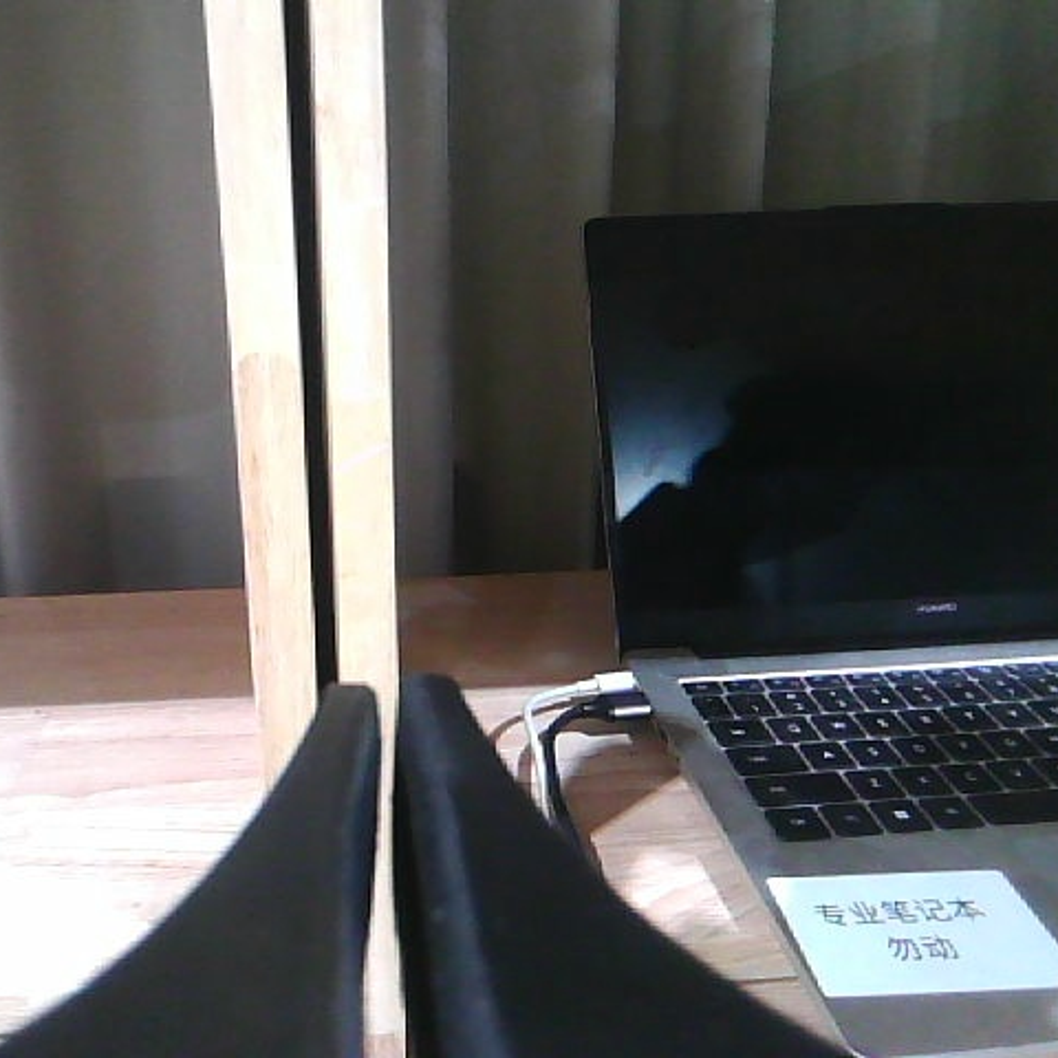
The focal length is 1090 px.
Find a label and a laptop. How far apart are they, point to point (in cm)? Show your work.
Label: pixel (924, 931), depth ≈ 33.7 cm
Laptop: pixel (856, 441), depth ≈ 51.7 cm
Gap in the image plane ≈ 16.7 cm
Depth gap = 51.7 - 33.7 = 18.0 cm
Total distance = √(gap in the image plane² + depth gap²) = √(16.7² + 18.0²) = 24.6 cm
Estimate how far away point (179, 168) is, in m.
0.618
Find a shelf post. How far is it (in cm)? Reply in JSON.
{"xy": [267, 331], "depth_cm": 27.4}
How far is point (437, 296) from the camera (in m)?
0.626
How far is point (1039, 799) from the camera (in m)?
0.394
